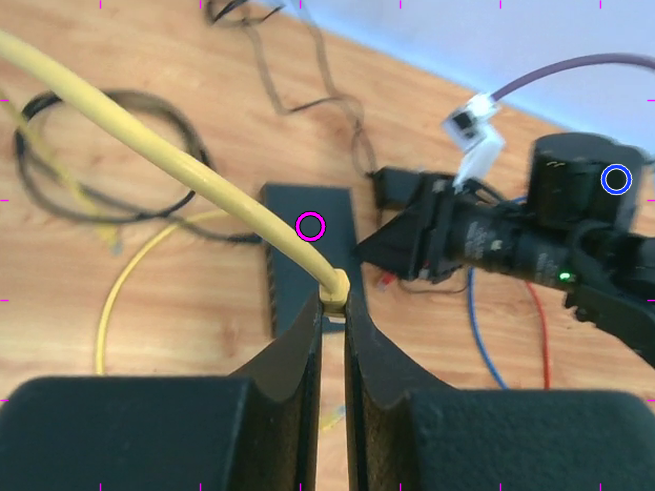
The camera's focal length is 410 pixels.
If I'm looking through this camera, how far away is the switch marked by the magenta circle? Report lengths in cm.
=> 42.8
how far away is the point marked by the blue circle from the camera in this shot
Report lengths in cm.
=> 25.6
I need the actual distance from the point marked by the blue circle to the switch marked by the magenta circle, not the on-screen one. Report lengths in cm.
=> 26.6
